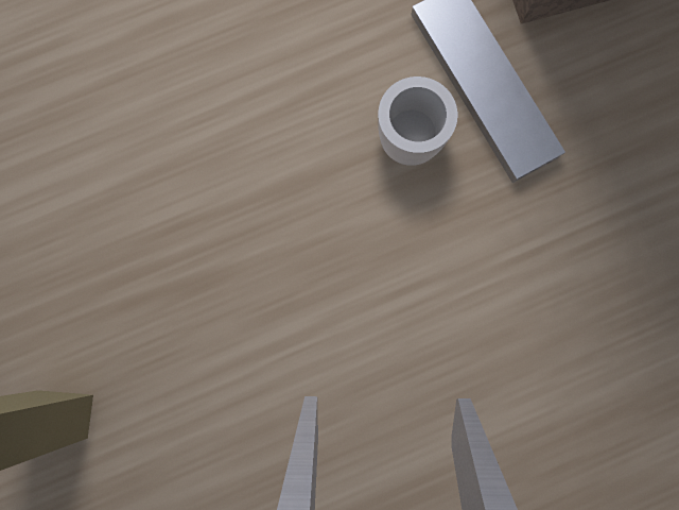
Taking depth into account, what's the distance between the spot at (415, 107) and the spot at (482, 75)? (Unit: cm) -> 3.2
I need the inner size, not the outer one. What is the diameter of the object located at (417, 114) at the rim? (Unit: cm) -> 2.3
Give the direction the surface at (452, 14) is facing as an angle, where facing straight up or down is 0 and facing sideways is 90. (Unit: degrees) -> 0
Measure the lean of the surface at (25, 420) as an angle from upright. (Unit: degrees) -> 0
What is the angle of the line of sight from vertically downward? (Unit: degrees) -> 8
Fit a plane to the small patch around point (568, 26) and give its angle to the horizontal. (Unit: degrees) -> 0
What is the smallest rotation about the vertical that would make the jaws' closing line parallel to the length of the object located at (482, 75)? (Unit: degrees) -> 61
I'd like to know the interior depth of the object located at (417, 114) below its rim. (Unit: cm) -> 2.1
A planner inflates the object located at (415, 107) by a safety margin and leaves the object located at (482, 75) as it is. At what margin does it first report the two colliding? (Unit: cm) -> 1.3
